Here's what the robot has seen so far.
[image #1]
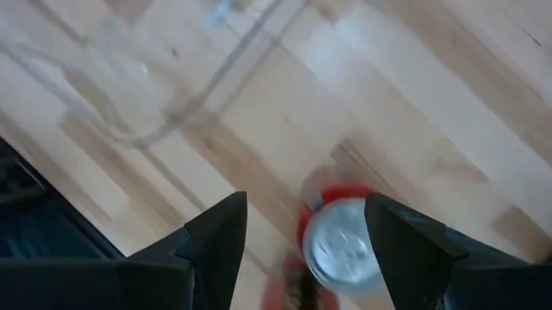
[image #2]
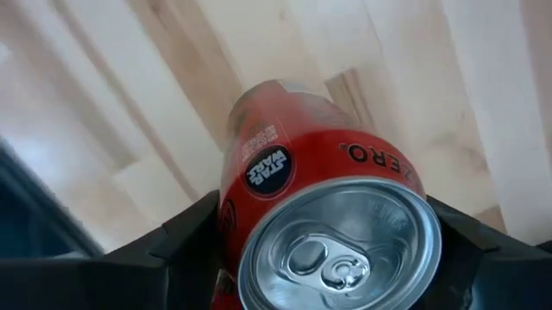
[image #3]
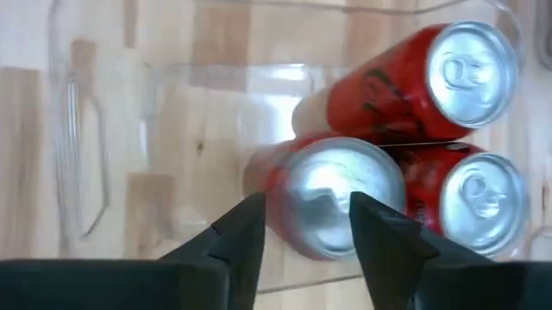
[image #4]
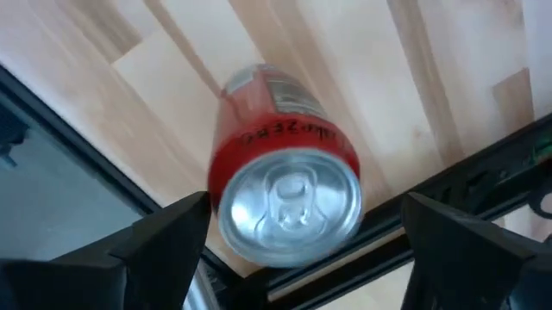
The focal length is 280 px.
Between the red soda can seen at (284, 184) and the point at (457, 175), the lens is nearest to the red soda can seen at (284, 184).
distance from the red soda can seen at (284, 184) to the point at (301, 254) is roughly 1.4 inches
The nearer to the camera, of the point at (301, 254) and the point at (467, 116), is the point at (301, 254).
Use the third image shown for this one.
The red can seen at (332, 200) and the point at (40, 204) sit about 8.8 inches from each other.
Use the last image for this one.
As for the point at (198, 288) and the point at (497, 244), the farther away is the point at (198, 288).
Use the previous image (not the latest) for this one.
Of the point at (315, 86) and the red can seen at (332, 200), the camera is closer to the red can seen at (332, 200).
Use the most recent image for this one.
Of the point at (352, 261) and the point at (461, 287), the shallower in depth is the point at (461, 287).
